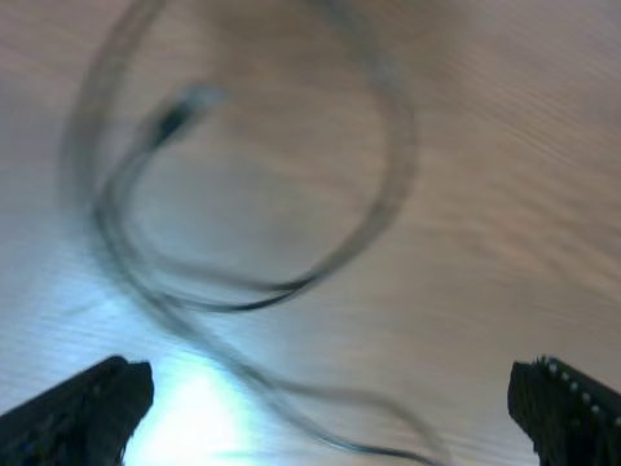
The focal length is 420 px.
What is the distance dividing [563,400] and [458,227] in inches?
8.96

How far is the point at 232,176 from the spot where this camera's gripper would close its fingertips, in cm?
18.5

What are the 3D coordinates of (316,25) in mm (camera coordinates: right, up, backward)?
(4, 126, -254)

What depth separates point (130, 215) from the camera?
0.821ft

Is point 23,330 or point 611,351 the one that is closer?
point 23,330

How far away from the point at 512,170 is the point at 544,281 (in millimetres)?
96

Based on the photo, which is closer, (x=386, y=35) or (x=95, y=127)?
(x=95, y=127)

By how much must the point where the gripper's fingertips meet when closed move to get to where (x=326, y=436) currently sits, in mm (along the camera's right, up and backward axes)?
(8, -115, -210)

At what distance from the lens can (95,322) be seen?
25.6cm

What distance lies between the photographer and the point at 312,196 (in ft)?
0.892

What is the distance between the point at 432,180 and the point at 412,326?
0.352 ft

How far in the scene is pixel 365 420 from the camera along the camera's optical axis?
12.19 inches

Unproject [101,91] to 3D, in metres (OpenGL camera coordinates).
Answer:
(-0.114, 0.078, -0.236)

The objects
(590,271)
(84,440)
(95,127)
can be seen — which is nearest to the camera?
(84,440)

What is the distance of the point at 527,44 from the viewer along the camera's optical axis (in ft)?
0.944

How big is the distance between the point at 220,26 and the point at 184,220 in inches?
4.50

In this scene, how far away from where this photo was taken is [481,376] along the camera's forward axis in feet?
1.074

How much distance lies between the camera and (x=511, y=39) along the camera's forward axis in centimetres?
28.5

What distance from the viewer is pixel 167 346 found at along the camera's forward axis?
268 millimetres

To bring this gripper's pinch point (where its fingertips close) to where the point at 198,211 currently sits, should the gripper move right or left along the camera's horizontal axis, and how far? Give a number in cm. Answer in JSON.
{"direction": "left", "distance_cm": 7.2}

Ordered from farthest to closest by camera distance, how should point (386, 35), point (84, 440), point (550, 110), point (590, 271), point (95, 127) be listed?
point (590, 271), point (550, 110), point (386, 35), point (95, 127), point (84, 440)

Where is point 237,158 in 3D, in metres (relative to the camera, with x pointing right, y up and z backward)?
(-0.044, 0.045, -0.258)

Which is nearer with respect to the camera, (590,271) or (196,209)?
(196,209)

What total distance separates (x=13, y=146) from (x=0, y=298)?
8.4 centimetres

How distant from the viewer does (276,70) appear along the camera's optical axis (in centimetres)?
25.4

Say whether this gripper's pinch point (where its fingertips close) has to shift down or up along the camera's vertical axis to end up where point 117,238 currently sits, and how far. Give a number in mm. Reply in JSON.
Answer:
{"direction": "up", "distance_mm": 30}

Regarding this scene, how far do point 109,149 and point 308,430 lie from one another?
8.92 inches
